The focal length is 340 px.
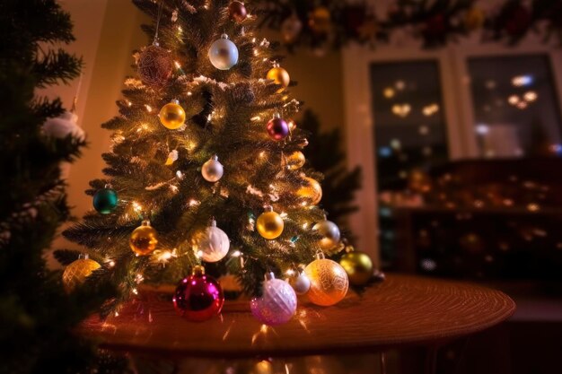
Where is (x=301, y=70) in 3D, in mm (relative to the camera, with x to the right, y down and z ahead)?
(123, -708, 2041)

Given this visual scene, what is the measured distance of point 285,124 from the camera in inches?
30.1

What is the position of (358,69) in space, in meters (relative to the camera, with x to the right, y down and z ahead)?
(0.53, -0.81, 2.31)

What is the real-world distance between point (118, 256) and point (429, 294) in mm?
778

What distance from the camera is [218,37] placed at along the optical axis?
87 centimetres

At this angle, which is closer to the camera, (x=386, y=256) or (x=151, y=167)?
(x=151, y=167)

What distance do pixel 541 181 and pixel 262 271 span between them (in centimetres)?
162

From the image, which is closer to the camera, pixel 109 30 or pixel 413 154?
pixel 109 30

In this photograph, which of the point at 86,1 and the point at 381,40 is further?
the point at 381,40

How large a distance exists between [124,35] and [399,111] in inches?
71.0

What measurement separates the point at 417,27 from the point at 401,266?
5.00ft

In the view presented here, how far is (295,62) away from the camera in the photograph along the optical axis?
2104 mm

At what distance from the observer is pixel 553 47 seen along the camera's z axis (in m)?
2.25

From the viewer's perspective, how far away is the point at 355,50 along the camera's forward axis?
2.32 metres

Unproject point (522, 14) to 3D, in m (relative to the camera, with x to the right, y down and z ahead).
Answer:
(1.47, -1.05, 2.05)

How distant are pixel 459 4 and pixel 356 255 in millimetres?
1926

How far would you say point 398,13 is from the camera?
2137 mm

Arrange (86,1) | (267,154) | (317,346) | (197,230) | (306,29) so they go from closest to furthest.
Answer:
(317,346), (197,230), (267,154), (86,1), (306,29)

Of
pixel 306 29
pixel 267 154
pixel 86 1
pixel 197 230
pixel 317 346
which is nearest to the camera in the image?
pixel 317 346

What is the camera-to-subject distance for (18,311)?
39 cm

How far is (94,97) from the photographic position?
982 millimetres

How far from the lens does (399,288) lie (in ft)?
3.31

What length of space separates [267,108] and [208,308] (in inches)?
18.0
